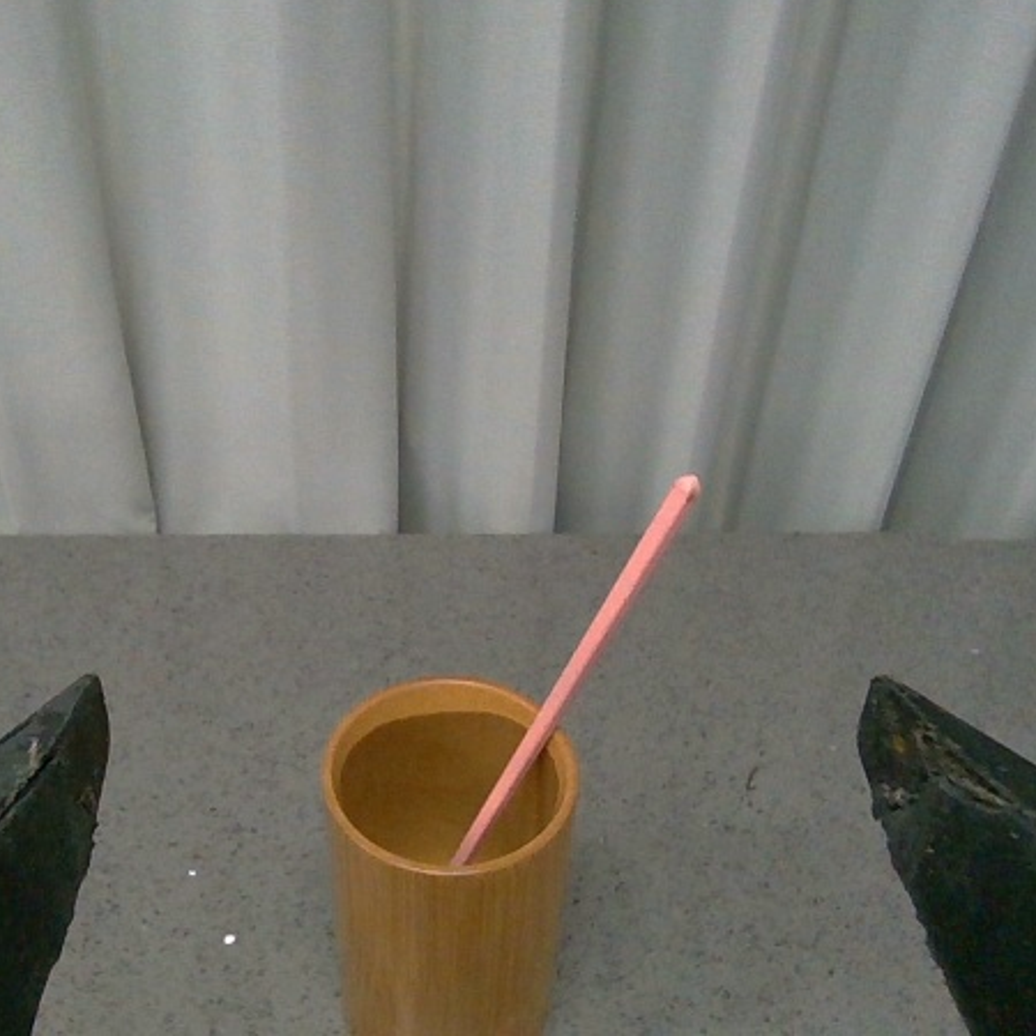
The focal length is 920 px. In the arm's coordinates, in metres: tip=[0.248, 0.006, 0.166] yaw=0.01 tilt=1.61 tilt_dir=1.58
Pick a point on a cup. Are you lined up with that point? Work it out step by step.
Cup: at (445, 945)
Going straight down, the gripper lands: below the picture
Error right in the picture ≈ 0.004 m
Error up in the picture ≈ 0.104 m
Picture right, in the arm's axes = (cos(yaw), sin(yaw)) = (cos(0.01), sin(0.01)) = (1.000, 0.010)
Picture up, in the arm's axes = (-sin(yaw), cos(yaw)) = (-0.010, 1.000)
Move = error right × picture right + error up × picture up = 0.004 × (1.000, 0.010) + 0.104 × (-0.010, 1.000) = (0.003, 0.104) m
New position = tip + move = (0.248, 0.006) + (0.003, 0.104) = (0.251, 0.110) m
Distance to move = √(0.003² + 0.104²) = 0.104 m
Lined up (within 0.02 m)? 0.104 ≥ 0.02, so no
